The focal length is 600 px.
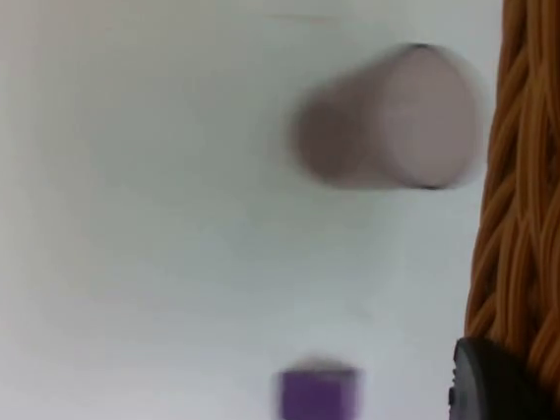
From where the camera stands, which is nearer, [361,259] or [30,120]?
[30,120]

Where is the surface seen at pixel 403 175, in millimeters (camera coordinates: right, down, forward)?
(82, -23, 403)

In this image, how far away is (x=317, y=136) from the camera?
1.230 feet

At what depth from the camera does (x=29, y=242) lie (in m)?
0.303

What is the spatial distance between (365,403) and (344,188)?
138 mm

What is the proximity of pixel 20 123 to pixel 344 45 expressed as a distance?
7.87 inches

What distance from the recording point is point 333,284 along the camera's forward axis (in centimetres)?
37.7

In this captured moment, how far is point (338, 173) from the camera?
0.381 metres

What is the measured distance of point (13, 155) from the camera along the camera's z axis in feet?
0.988

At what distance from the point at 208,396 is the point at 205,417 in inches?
0.45

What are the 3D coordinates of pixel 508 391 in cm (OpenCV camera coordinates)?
(4.4, 3.5, 11.8)

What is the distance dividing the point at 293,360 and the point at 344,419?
0.054 metres

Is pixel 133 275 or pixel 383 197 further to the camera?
pixel 383 197

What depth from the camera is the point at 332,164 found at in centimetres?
37.9

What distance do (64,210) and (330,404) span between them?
196 mm

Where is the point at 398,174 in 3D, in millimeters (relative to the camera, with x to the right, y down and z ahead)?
(78, -24, 401)

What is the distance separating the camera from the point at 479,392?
0.385 feet

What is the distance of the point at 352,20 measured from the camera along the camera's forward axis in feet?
1.281

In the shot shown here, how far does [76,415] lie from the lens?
0.311m

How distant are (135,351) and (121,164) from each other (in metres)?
0.100

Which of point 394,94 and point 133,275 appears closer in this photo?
point 133,275
